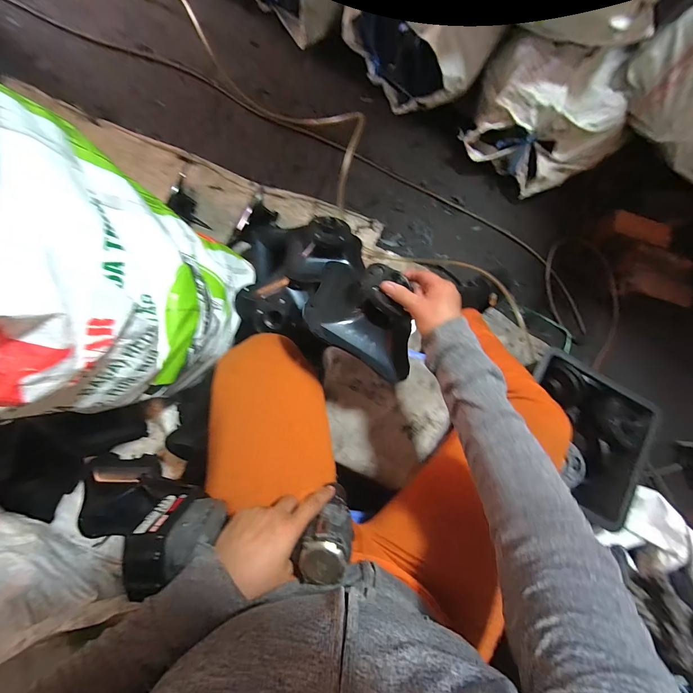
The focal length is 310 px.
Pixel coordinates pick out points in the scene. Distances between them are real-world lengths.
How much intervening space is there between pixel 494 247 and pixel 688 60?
458mm

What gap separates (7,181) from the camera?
21.5 cm

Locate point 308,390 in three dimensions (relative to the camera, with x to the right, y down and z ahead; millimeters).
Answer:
(-62, 71, 514)

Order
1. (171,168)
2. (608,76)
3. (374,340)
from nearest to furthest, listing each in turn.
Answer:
(374,340) → (608,76) → (171,168)

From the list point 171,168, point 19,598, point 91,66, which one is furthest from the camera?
point 91,66

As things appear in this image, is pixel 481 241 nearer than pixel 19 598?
No

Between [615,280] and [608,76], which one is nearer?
[608,76]

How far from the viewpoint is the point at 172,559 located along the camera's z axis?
33.4cm

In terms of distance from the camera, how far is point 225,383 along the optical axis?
0.476m

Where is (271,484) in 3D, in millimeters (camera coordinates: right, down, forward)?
(-109, 202, 462)

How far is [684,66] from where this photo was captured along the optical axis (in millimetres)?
594

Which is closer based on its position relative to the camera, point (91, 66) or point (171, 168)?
point (171, 168)

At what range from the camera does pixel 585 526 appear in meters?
0.293

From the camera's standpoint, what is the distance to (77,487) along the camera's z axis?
0.763m

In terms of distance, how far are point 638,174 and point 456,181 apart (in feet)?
1.809

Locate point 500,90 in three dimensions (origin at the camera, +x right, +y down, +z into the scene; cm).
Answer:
(37.2, -61.9, 76.2)

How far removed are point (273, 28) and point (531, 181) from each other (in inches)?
36.92

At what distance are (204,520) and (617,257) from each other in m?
1.200

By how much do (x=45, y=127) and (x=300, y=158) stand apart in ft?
2.508

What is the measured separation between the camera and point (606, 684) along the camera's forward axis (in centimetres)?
18.3

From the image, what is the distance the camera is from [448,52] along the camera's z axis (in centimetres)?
74.5

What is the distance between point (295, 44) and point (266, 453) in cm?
122.1

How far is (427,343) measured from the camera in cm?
40.2
